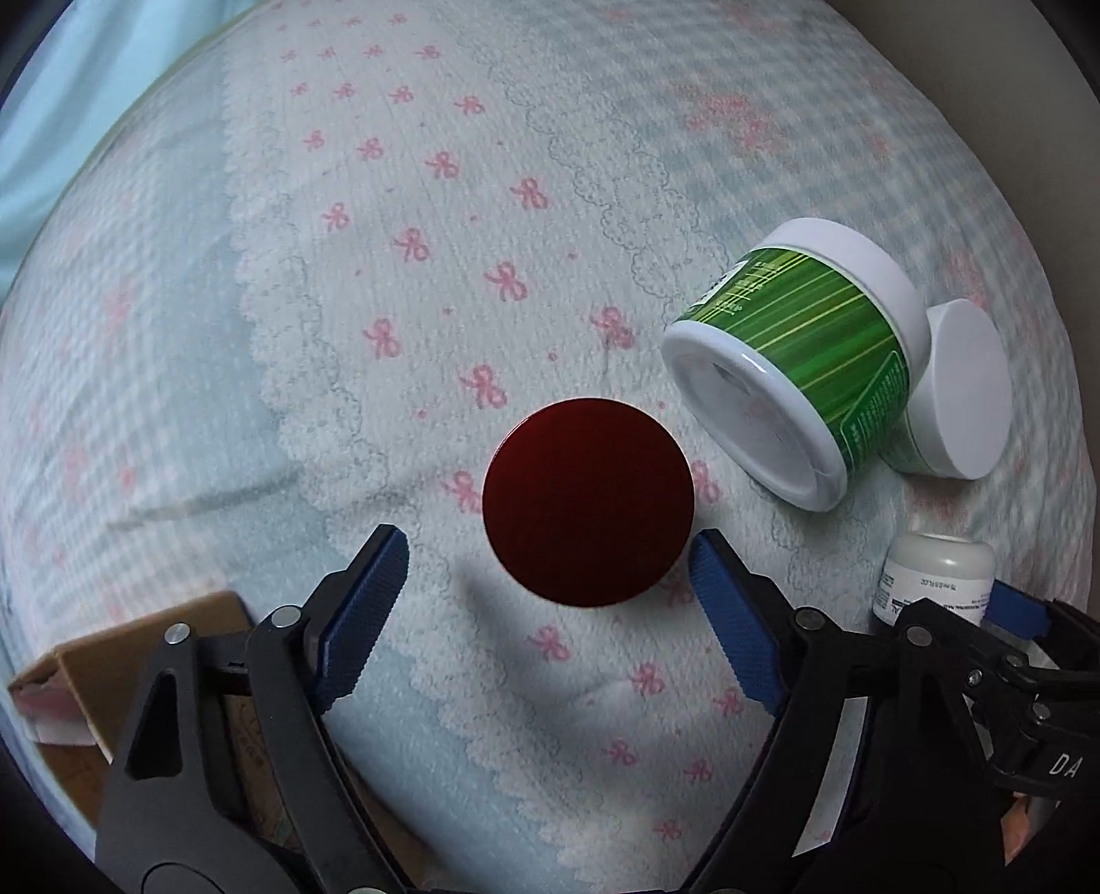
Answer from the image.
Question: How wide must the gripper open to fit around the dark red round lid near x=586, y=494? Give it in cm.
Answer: 5.0 cm.

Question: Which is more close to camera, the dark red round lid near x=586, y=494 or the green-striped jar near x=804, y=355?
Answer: The green-striped jar.

